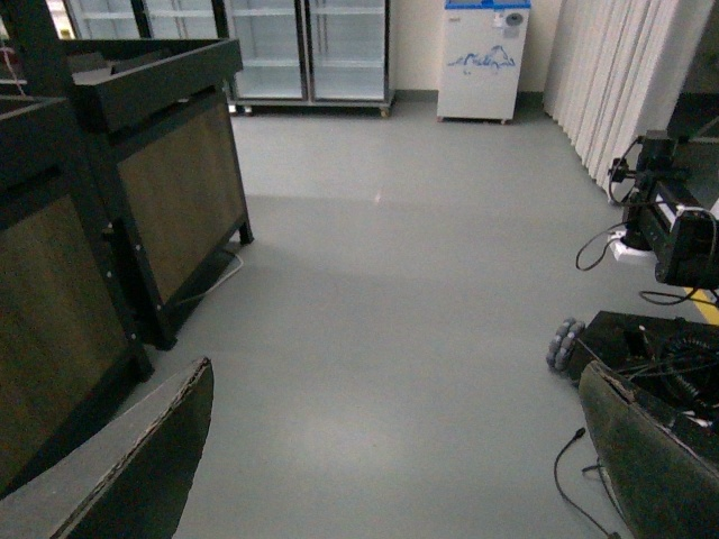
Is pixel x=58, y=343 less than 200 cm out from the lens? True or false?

true

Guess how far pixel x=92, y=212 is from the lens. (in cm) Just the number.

98.3

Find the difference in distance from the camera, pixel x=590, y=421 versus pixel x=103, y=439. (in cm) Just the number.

2.4

